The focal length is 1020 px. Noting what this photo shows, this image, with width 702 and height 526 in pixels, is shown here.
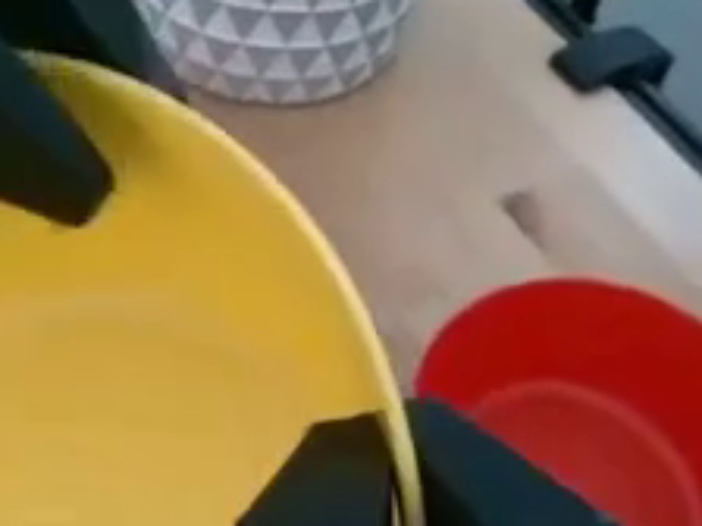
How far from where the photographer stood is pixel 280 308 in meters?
0.131

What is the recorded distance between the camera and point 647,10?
197.9cm

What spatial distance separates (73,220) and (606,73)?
15.57 inches

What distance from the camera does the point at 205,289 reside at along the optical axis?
138 mm

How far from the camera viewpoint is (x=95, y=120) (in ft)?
0.396

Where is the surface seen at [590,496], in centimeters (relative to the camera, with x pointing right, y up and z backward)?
(7.8, -7.7, -34.1)

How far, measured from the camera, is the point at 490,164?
439mm

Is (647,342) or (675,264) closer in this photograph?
(647,342)

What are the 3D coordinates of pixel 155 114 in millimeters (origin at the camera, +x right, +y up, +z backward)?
(-23, 17, -115)

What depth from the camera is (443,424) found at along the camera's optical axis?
0.099 metres

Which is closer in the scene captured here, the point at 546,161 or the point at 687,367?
the point at 687,367

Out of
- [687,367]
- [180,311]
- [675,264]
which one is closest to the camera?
[180,311]

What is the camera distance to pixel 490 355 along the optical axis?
34.6 centimetres

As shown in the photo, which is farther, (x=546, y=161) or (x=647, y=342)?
(x=546, y=161)

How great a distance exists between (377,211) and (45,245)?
27.6 cm

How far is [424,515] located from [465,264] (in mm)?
316

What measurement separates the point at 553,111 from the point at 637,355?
15.2cm

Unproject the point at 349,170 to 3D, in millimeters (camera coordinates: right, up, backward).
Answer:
(-2, 39, -426)

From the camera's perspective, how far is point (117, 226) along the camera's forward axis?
0.138 meters

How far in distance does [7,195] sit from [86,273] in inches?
1.15

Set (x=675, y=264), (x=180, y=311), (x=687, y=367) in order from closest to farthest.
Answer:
(x=180, y=311)
(x=687, y=367)
(x=675, y=264)

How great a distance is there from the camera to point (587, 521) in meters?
0.077
